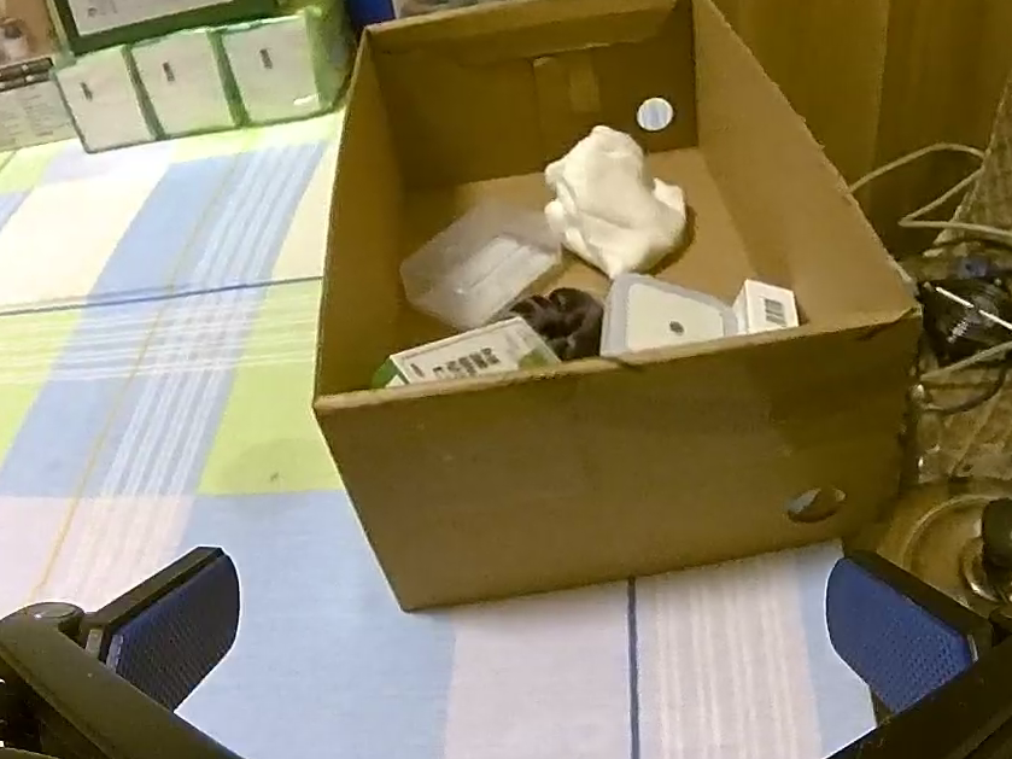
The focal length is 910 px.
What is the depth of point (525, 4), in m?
0.539
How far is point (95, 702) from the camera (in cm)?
6.9
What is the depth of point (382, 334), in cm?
44.7
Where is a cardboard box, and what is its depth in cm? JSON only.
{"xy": [585, 472], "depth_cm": 32.8}
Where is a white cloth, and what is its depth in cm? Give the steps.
Position in the image: (612, 216)
Edges: (565, 155), (661, 259)
Apparent size = √((661 - 565)² + (259 - 155)²) = 142 px
Actual size ≈ 8.3 cm
Distance from the camera = focal length · actual size / apparent size = 910 · 8.3 / 142 = 53.2 cm
